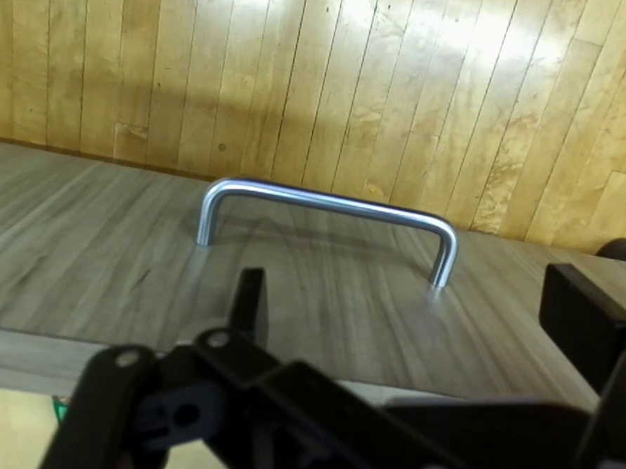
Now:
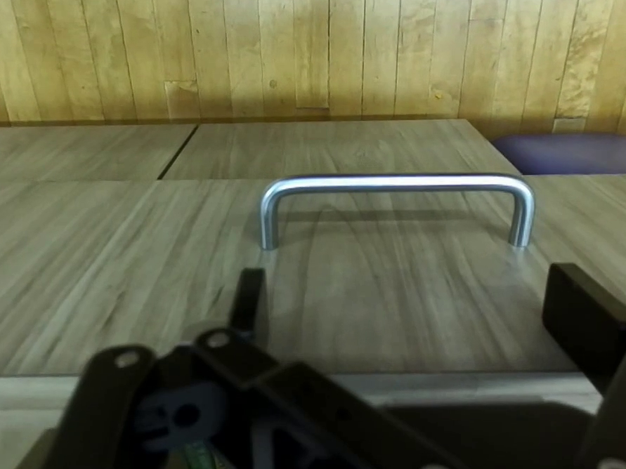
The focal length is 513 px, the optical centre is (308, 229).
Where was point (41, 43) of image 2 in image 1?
out of view
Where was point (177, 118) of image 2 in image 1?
[121, 159]
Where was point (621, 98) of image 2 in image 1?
[527, 225]
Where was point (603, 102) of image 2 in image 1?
[512, 225]
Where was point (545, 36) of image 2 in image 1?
[472, 159]
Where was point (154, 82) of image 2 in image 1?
[105, 121]
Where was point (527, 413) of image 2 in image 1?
on the gripper
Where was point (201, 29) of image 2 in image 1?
[162, 83]
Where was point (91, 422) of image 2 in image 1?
on the gripper
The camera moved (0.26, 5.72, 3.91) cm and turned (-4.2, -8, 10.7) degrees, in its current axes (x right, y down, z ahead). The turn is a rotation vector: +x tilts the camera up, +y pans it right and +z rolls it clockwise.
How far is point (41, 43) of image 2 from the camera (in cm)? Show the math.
Match in image 1: out of view, so can't triangulate
Depth ≈ 87.5 cm
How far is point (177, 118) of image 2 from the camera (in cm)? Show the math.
Match in image 1: (121, 159)
Lens distortion: small
Without the rotation = (121, 159) rotated by (4.2, 8, -10.7) degrees = (184, 153)
Parallax in y = 153 − 118 = 35 px
Pixels from centre = 153 − 229 = -76 px
Depth = (focal length × move down − pixels from centre × move ahead) / parallax = (513 × 5.72 − (-76) × 3.91) / 35 = (2934.36 − (-297.16)) / 35 = 3231.52 / 35 = 92.3 cm
